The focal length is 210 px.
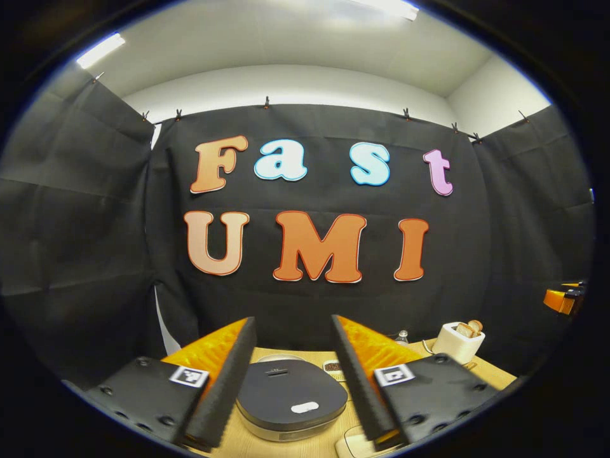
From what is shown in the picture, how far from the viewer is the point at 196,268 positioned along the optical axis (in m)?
0.853

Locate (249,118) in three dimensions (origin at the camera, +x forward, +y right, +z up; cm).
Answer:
(88.2, -27.6, 65.4)

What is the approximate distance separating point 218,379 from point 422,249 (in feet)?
3.132

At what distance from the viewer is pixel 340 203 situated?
82.4 cm

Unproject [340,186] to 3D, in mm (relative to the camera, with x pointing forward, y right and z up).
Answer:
(840, 152, 204)

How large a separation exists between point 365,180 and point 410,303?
677mm

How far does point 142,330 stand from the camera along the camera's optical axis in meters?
0.669

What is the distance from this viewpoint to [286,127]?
884 mm

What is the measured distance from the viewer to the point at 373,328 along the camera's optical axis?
797 millimetres

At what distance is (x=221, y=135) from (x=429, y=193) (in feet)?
3.548

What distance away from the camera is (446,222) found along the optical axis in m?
0.825

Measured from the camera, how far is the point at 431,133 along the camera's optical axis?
34.39 inches

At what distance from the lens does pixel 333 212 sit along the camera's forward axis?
0.821m

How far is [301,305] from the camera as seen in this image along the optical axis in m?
0.804

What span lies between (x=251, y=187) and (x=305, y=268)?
0.452 meters

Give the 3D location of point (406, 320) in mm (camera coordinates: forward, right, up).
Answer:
(797, 501, -495)

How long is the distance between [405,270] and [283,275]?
1.762ft

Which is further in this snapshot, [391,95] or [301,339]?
[391,95]

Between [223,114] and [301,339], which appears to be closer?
[301,339]

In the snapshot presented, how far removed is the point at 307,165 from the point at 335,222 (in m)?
0.311
